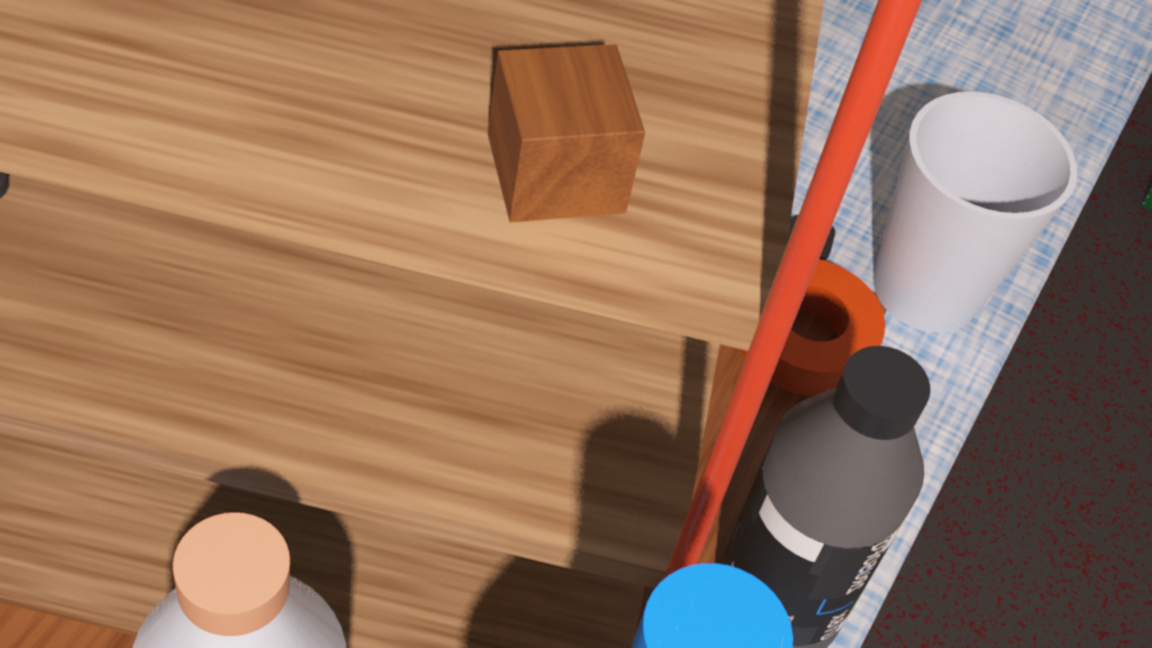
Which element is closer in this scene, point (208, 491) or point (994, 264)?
point (208, 491)

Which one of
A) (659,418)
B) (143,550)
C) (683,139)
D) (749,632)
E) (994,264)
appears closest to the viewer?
(749,632)

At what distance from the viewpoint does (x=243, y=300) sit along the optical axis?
54.4 cm

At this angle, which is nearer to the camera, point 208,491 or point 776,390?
point 208,491

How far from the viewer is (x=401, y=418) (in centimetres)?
52.5

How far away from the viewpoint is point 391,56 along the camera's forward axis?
17.26 inches

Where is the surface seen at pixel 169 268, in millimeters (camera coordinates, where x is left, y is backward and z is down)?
(139, -548, -19)

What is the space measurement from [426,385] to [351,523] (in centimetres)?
13.5

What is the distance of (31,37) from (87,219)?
140 millimetres

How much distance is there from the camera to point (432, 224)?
405 mm

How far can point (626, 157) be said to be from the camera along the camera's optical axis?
39.7 centimetres

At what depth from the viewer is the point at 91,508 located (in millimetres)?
635

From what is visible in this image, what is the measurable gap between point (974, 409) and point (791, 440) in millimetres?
202

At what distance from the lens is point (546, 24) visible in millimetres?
454

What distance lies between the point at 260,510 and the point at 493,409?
158mm

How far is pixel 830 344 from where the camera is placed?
72.6 cm

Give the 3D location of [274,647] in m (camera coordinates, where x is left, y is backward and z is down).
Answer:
(0.082, -0.440, 0.089)
